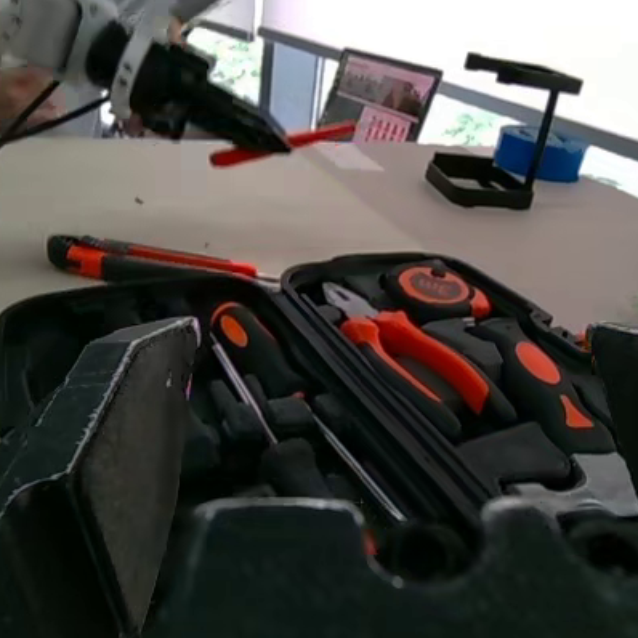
From this photo, how wide is the handle at (252, 347)?
Answer: Somewhere near 0.9 inches.
What distance separates the case at (121, 563) from the handle at (252, 347)?
Answer: It's about 10.0 inches.
Between the handle at (252, 347) and the case at (121, 563), which is nearer the lens?
Answer: The case, it seems.
